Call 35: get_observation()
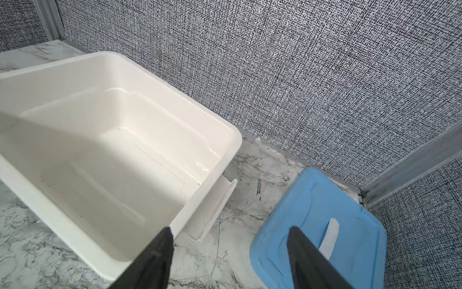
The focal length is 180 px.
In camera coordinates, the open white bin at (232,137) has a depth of 30.6 cm.
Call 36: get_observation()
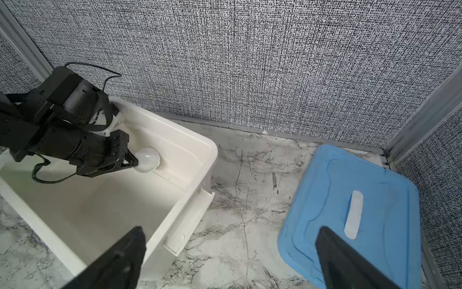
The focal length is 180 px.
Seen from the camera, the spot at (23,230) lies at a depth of 40.7 cm.
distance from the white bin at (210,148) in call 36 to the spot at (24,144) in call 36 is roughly 25.4 cm
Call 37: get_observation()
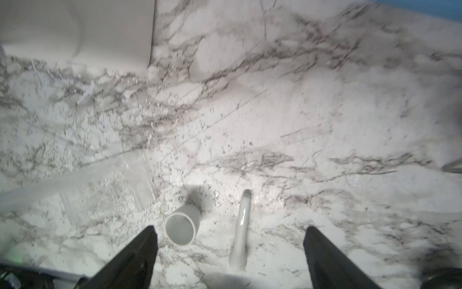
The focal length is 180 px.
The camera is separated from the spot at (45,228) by 34.4 cm.
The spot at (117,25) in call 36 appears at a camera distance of 48.3 cm.
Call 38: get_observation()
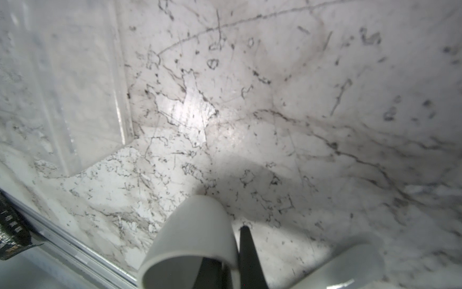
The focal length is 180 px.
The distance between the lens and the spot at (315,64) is 6.6 cm.
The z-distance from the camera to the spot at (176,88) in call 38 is 8.7 cm.
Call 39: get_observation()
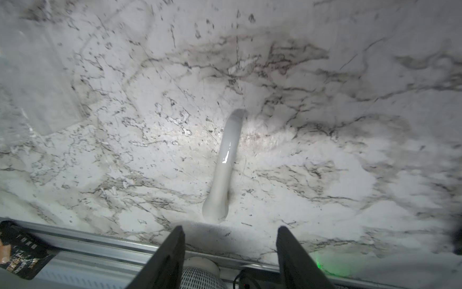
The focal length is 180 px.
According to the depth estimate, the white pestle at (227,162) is 15.2 cm from the camera.
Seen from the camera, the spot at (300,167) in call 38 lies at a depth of 8.4 cm.
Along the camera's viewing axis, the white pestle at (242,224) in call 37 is 24.0 cm out.
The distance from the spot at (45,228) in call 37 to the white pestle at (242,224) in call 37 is 38.5 cm.
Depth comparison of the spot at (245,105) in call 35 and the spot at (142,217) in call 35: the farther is the spot at (245,105) in call 35.
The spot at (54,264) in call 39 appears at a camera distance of 28.3 cm.
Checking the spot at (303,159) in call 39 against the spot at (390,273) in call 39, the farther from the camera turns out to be the spot at (390,273) in call 39.
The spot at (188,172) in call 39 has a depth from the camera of 17.3 cm.
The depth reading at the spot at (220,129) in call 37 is 23.5 cm.
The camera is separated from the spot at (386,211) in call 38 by 8.0 cm.
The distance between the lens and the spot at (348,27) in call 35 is 36.5 cm.
